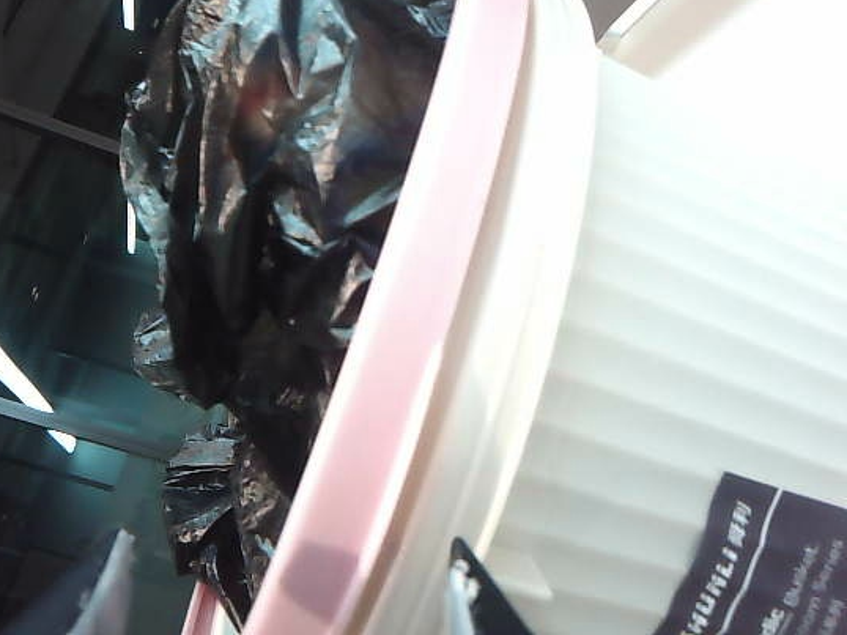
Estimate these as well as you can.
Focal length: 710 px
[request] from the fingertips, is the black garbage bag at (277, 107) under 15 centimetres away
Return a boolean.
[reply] true
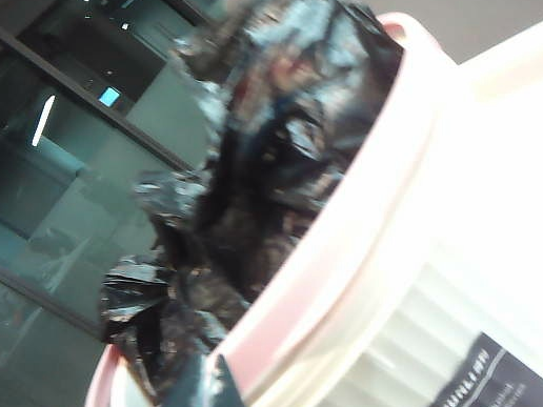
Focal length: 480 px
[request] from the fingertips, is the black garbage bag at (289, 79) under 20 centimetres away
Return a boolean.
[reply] true
